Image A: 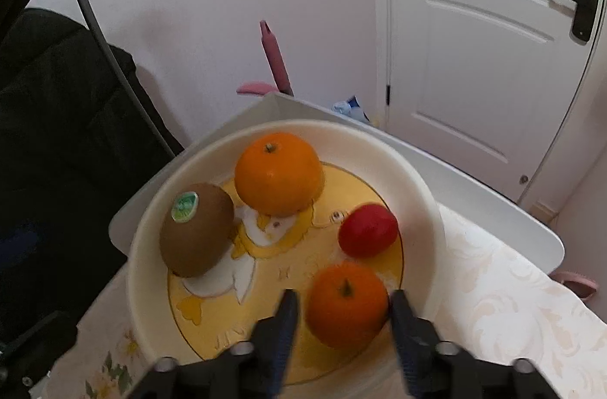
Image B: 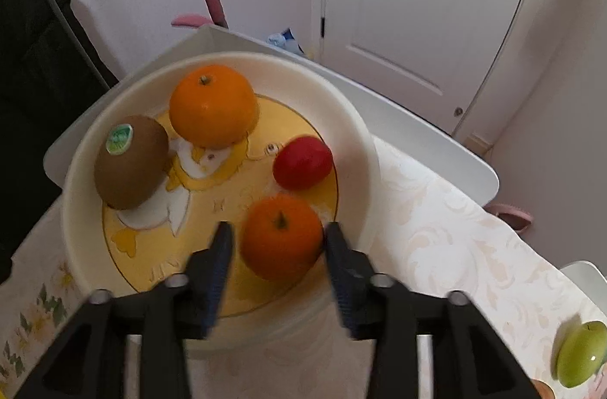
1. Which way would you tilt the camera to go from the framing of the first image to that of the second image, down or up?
Down.
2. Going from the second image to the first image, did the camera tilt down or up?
Up.
